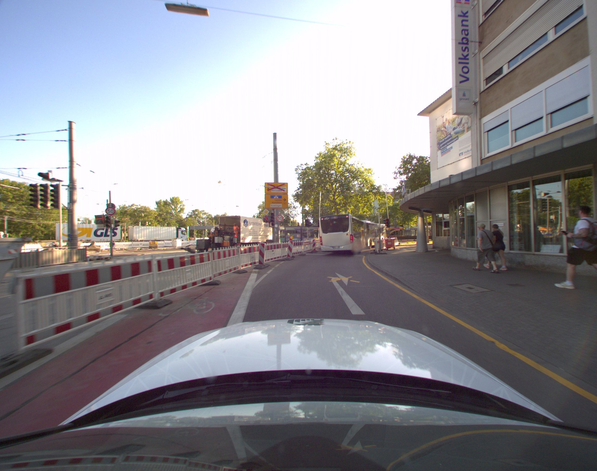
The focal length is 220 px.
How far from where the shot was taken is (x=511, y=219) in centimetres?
960

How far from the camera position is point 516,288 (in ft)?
18.0

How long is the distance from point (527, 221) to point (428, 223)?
79.8ft

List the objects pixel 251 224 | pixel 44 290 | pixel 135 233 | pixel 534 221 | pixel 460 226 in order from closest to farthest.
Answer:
pixel 44 290 < pixel 534 221 < pixel 460 226 < pixel 251 224 < pixel 135 233

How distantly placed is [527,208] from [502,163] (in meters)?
2.93

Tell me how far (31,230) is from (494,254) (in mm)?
86171

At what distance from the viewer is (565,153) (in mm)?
5336

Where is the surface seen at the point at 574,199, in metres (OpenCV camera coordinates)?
(8.15, -1.03, 6.70)

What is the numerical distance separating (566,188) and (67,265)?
2141cm

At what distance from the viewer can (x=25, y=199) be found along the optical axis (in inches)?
2134

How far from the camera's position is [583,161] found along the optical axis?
5.94 m

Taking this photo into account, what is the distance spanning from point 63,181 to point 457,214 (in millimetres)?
20816

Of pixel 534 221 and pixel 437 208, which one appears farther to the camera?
pixel 437 208

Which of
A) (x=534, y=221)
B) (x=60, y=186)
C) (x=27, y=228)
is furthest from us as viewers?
(x=27, y=228)

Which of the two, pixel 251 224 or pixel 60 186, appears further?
pixel 251 224

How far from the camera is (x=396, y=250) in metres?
20.5

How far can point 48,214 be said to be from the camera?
5723 cm

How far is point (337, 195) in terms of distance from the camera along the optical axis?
103 ft

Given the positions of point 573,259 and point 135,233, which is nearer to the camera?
point 573,259

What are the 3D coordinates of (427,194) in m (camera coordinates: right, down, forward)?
(5.78, -1.81, 10.33)

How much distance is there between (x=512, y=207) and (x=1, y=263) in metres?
17.7

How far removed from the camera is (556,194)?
707cm

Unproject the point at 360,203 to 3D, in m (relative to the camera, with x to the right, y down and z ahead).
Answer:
(8.19, -4.28, 31.76)
